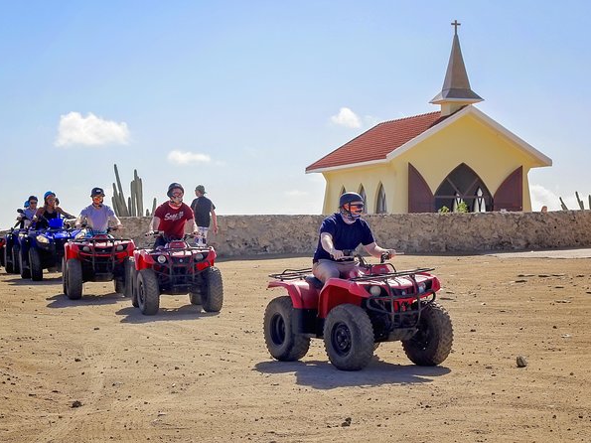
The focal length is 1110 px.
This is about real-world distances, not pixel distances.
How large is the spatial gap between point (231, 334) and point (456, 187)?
91.9 ft

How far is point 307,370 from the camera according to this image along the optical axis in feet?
34.8

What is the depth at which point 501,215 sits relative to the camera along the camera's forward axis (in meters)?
29.8

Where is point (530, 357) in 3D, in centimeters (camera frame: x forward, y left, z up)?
(1132, -240, -138)

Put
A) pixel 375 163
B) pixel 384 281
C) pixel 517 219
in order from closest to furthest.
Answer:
pixel 384 281
pixel 517 219
pixel 375 163

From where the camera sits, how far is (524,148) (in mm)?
40178

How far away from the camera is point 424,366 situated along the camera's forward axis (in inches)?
424

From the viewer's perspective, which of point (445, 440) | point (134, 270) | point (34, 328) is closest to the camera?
point (445, 440)

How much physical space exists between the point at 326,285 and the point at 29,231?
532 inches

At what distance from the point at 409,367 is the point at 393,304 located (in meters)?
0.81

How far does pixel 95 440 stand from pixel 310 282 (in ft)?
13.0

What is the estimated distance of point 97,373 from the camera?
1062 centimetres

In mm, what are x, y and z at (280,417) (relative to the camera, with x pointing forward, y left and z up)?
(8312, 112, -1470)

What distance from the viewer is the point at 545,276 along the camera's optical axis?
1987 cm

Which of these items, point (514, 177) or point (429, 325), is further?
point (514, 177)

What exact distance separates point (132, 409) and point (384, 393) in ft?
6.78

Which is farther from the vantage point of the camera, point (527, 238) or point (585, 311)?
point (527, 238)

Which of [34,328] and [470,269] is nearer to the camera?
[34,328]

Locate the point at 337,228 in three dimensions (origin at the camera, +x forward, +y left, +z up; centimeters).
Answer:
(1114, -42, -7)

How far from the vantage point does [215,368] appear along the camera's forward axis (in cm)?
1089

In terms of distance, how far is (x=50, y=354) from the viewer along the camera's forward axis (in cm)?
1197

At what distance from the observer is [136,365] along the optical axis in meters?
11.2

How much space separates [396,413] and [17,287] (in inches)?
567
